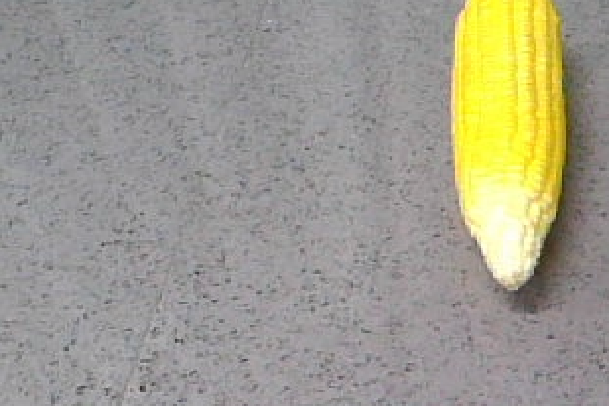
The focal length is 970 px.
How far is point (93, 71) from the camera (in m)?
0.496
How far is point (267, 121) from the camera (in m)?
0.463
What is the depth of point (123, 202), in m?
0.423
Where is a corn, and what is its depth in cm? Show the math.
Pixel: (507, 60)
Endpoints: (454, 132), (564, 132)
Size in pixels = 564 − 454 = 110 px
Real size ≈ 4.5 cm
Depth = focal length × real size / size in pixels = 970 × 4.5 / 110 = 39.7 cm
